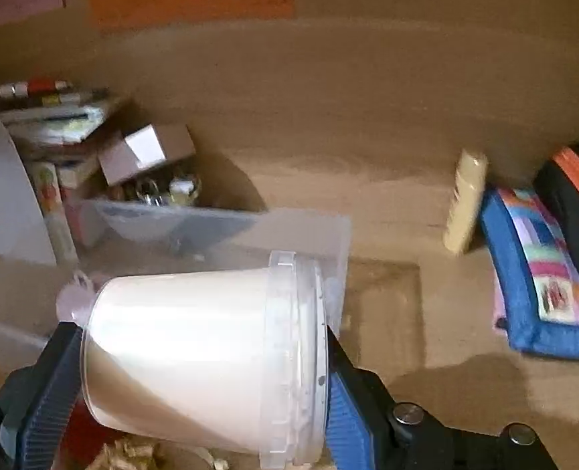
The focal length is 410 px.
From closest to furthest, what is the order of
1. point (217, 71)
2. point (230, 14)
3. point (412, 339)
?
point (412, 339)
point (230, 14)
point (217, 71)

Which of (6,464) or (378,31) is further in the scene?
(378,31)

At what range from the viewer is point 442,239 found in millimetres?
418

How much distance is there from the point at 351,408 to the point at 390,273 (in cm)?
30.4

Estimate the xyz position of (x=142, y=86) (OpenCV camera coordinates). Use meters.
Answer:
(-0.147, -0.156, 0.390)

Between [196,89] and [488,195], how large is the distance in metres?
0.306

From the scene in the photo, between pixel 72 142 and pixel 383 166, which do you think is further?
pixel 383 166

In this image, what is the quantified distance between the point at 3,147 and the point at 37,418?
331 mm

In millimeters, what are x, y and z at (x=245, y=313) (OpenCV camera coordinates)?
(-11, 20, 103)

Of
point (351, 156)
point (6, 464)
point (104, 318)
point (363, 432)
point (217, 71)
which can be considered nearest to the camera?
point (6, 464)

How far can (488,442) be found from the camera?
76mm

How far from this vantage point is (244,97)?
38.8 centimetres

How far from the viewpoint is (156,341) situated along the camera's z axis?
100mm

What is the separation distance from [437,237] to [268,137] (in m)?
0.205

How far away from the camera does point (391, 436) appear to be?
3.01 inches

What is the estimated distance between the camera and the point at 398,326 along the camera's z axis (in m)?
0.323

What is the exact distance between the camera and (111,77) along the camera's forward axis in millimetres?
386

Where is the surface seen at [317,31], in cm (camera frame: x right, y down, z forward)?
(3.3, -18.2, 34.3)

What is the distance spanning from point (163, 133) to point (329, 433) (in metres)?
0.330

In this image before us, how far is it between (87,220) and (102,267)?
0.053 meters

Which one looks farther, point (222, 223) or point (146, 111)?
point (146, 111)

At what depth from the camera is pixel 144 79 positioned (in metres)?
0.386

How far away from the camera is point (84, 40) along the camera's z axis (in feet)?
1.190
